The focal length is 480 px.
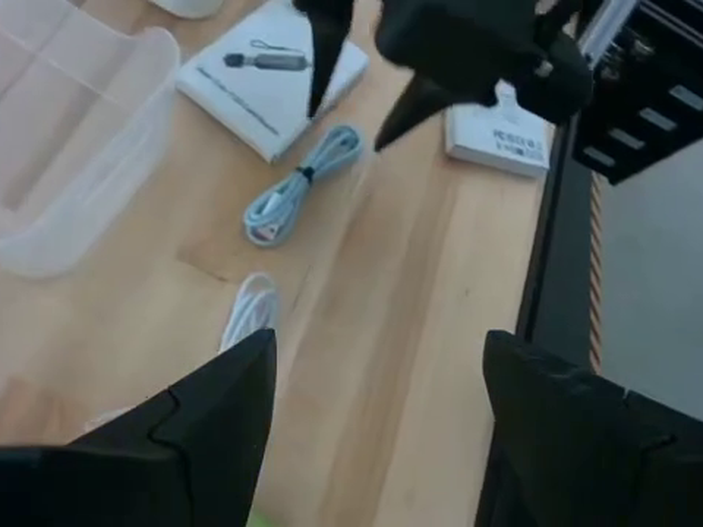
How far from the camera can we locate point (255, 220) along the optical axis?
28.7cm

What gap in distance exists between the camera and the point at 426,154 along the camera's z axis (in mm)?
363

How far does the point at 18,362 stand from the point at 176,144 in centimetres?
15.5

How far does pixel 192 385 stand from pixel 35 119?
282 mm

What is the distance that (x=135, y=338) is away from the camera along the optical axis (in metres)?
0.259

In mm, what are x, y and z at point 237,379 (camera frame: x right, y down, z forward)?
(-19, 19, 77)

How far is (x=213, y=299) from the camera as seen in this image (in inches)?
10.99

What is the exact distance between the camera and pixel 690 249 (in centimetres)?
168.1

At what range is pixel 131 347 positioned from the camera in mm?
257

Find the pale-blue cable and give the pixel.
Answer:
(299, 182)

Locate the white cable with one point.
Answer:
[251,309]

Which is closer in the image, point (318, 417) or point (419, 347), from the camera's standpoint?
point (318, 417)

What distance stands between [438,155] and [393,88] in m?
0.064

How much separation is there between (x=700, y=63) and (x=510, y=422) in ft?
1.902

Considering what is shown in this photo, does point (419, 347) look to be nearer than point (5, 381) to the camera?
No

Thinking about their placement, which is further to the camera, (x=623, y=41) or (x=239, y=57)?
(x=623, y=41)

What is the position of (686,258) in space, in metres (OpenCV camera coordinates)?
(1.158, -0.018, 1.657)

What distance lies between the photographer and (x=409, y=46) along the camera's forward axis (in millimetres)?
171

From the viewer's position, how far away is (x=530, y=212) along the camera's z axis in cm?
37.8
